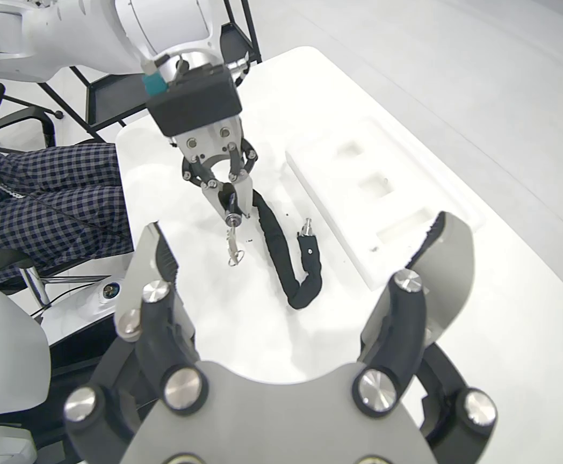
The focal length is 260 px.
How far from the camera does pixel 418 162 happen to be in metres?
0.447

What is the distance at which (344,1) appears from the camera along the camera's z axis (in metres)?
1.800

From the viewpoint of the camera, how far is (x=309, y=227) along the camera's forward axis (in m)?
0.460

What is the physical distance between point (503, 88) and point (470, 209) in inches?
57.05

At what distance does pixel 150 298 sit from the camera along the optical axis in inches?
3.34

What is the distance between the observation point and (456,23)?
149.8 centimetres

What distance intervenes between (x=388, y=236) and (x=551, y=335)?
27.2 centimetres

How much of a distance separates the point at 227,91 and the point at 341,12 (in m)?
2.269

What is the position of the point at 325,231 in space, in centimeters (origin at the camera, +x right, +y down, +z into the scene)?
(7.5, -0.2, 45.9)

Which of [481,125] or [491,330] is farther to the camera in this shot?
[481,125]

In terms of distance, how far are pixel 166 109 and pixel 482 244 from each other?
0.479m

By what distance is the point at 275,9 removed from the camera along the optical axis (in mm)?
1887

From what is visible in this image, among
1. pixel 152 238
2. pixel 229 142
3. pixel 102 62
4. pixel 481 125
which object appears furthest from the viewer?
pixel 481 125

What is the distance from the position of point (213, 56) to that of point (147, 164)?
401mm

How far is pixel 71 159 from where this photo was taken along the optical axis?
70.3 cm

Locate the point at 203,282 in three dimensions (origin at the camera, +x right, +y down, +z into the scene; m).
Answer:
(-0.140, 0.087, 0.457)

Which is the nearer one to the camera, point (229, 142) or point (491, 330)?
point (229, 142)

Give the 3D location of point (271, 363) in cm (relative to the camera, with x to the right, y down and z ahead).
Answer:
(-1.8, 19.5, 39.2)

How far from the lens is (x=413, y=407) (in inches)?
13.34

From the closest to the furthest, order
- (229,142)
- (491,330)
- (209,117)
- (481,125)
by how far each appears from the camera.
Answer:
(209,117) → (229,142) → (491,330) → (481,125)

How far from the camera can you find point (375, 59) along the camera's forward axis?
1493 millimetres

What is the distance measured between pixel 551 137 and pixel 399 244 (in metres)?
1.411

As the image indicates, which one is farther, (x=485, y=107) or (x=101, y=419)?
(x=485, y=107)
